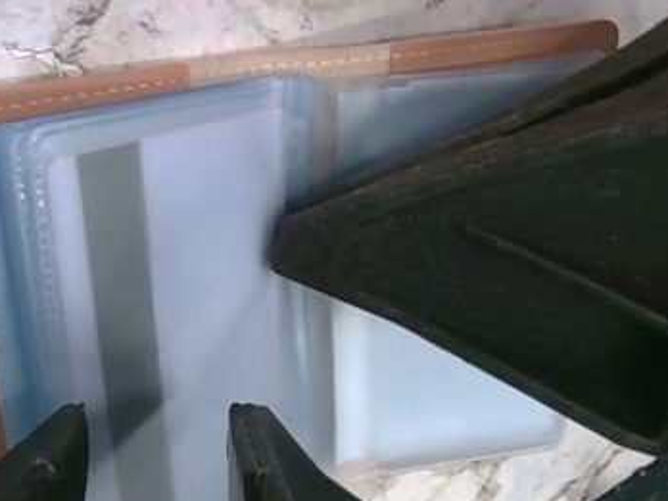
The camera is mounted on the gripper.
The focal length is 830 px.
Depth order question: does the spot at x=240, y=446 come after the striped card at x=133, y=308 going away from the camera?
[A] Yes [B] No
B
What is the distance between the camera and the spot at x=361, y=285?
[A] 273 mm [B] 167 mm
B
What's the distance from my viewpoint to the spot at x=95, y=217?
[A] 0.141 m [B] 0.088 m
A
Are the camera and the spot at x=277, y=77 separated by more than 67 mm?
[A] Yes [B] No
A
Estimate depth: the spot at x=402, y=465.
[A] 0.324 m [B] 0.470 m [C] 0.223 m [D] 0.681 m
C
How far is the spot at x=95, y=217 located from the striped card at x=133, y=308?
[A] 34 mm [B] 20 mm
B
